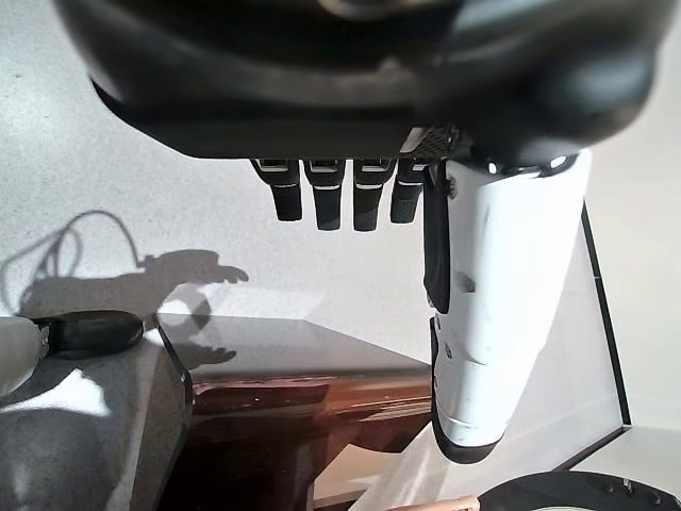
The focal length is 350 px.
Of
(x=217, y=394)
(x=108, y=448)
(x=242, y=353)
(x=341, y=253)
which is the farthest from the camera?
(x=341, y=253)

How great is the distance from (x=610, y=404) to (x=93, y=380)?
67.98 inches

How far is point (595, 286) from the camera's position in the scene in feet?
4.936

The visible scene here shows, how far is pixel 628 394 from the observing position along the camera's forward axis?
1.378 m

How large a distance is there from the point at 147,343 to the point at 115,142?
33.2 cm

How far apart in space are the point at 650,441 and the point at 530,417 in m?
0.567

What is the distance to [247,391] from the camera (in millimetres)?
250

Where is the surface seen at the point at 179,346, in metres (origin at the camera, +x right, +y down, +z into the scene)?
(-0.165, 0.094, 0.337)

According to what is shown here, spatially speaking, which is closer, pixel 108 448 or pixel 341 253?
pixel 108 448

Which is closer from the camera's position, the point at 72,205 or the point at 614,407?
the point at 72,205

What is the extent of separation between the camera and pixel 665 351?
1.268 m

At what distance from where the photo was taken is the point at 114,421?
500 mm

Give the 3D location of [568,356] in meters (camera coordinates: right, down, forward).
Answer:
(0.823, 0.392, 1.278)

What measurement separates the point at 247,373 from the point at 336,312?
18.81 inches

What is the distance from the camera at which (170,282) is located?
0.573 meters

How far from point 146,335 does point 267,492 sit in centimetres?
35.1

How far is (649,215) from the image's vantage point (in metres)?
1.309

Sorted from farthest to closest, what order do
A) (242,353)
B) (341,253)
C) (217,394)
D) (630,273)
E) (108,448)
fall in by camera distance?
(630,273), (341,253), (108,448), (242,353), (217,394)

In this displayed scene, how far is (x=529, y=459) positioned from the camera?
40.94 inches

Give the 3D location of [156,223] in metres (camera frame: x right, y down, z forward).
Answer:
(-0.322, -0.047, 0.579)

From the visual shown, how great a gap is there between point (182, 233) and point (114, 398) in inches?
10.60

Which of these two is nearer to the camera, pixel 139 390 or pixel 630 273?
pixel 139 390

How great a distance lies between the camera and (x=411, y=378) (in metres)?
0.346
